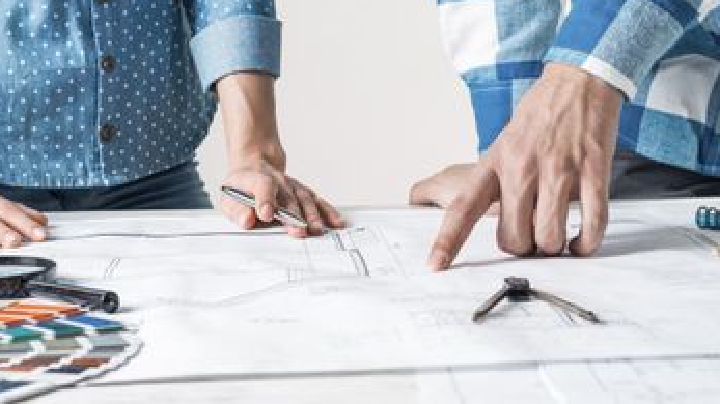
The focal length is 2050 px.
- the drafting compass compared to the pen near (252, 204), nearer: the drafting compass
